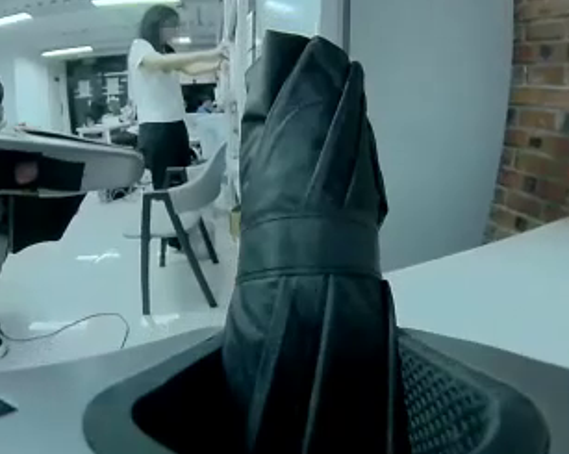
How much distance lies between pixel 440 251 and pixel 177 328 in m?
1.14

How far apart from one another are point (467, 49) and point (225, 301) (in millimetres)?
1401

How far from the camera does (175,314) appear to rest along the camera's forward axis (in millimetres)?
1326

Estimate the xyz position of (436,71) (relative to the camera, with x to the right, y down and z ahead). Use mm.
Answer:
(289, -297, 438)

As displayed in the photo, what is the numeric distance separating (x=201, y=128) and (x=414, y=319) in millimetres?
1975

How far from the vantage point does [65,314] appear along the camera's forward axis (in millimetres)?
1284

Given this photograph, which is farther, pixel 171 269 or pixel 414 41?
pixel 171 269

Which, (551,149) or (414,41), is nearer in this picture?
(414,41)

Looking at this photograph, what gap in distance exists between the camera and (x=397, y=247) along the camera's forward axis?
578 millimetres

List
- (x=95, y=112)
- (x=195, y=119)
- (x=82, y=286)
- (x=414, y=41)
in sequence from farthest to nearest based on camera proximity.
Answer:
1. (x=95, y=112)
2. (x=195, y=119)
3. (x=82, y=286)
4. (x=414, y=41)

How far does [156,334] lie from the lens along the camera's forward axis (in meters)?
1.21

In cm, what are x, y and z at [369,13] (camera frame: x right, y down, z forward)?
(13.3, -34.7, 36.4)

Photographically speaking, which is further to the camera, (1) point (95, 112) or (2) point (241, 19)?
(1) point (95, 112)

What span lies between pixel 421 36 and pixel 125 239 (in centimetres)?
222.4

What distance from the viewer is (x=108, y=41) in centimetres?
356.7

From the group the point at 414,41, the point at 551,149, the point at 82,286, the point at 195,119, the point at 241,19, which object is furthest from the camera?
the point at 195,119

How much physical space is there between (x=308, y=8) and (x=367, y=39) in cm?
11.1

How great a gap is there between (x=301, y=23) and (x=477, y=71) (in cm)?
39.7

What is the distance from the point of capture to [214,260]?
1717mm

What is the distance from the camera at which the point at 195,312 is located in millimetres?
1341

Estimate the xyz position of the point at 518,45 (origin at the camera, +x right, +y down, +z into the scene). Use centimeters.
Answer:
(60.7, -46.7, 49.0)

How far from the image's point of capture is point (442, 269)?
0.35 metres

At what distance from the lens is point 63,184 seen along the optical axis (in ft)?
0.48
